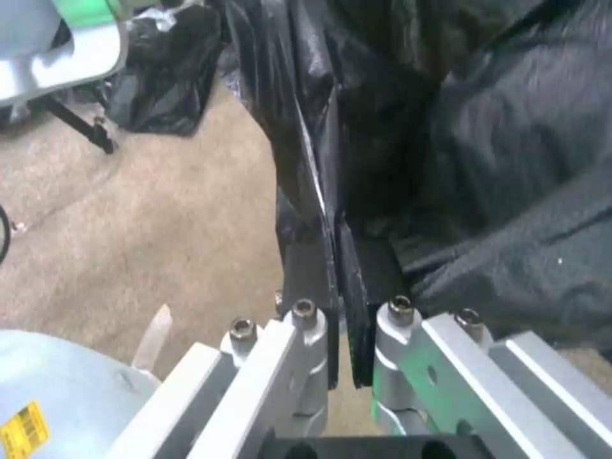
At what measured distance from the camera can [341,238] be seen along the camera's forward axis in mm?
130
